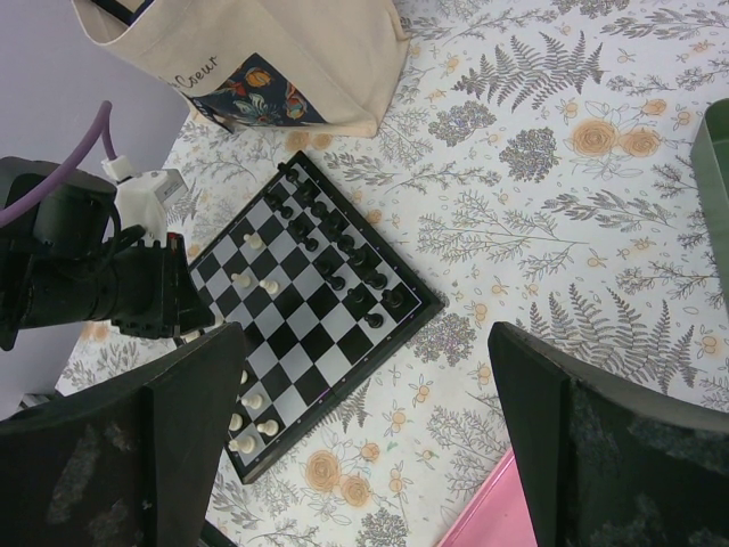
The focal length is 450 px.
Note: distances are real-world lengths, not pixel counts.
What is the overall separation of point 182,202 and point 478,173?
0.44 meters

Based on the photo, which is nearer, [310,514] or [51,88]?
[310,514]

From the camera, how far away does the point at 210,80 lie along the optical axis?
45.9 centimetres

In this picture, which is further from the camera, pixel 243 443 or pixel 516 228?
pixel 243 443

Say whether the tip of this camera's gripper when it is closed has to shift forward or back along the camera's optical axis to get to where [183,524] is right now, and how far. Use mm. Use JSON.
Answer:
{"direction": "back", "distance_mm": 46}

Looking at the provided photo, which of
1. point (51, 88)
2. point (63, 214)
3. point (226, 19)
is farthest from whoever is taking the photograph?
point (51, 88)

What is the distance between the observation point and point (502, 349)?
0.14 meters

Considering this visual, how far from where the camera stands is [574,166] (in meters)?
0.43

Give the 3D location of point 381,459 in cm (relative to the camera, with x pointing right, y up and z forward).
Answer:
(1.2, -17.5, 43.0)

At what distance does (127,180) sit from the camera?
40.1cm

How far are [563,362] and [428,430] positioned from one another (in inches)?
13.34

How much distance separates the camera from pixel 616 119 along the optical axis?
0.43 meters

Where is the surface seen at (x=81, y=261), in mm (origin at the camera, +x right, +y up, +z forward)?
(-213, 13, 328)

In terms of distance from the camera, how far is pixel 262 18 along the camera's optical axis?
1.352 feet

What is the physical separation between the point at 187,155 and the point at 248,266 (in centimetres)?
26.2

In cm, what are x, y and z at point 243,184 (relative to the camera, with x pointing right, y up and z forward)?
(-17.4, 13.1, 61.7)

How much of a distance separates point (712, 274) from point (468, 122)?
0.28 meters

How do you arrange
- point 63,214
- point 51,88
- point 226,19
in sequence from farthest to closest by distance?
point 51,88, point 226,19, point 63,214

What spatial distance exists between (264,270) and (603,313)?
1.191ft

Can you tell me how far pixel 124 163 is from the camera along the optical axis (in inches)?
16.05

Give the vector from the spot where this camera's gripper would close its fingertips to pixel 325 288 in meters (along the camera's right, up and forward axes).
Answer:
(-0.046, 0.008, 0.342)

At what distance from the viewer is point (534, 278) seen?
16.45 inches

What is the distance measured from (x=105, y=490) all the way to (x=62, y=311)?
1.044 ft

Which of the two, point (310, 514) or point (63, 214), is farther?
point (310, 514)

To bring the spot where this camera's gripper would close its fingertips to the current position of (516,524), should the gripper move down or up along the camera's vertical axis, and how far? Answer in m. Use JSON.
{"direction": "down", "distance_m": 0.185}

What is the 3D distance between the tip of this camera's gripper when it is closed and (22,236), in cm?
27.4

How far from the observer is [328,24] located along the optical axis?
1.478 feet
